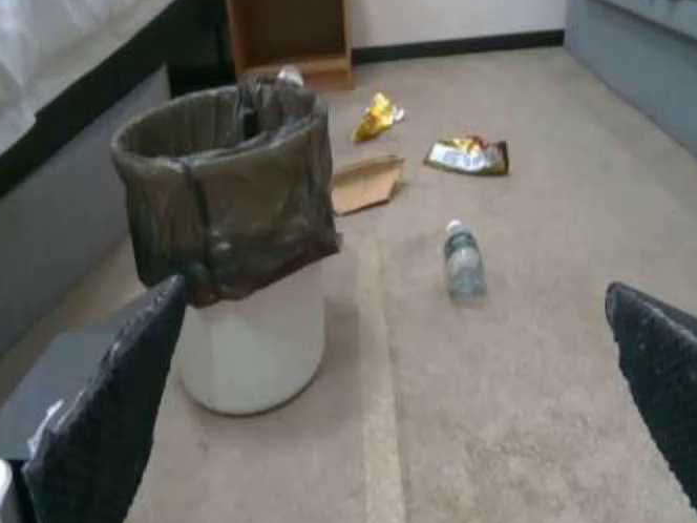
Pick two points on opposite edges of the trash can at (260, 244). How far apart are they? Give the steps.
Actual span ≈ 21.8 cm
Opposite edges: (137, 271), (334, 228)
Apparent span = √((334 - 137)² + (271 - 228)²) = 202 px
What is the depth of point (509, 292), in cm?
76.2
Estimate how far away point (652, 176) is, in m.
1.003
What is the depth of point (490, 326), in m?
0.708
